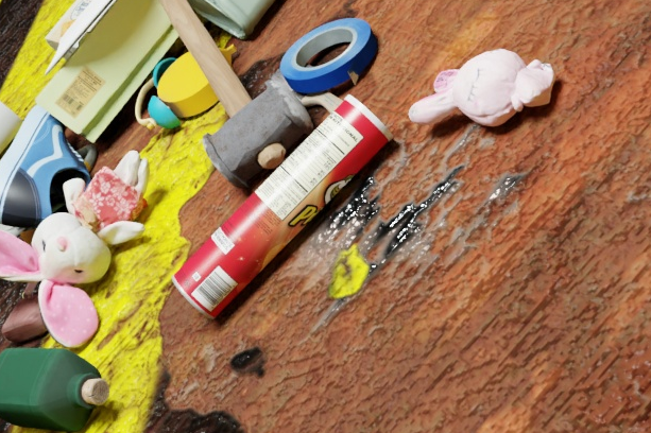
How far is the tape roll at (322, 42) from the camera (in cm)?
93.5
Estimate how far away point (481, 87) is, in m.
0.732
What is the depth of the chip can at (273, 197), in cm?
81.7
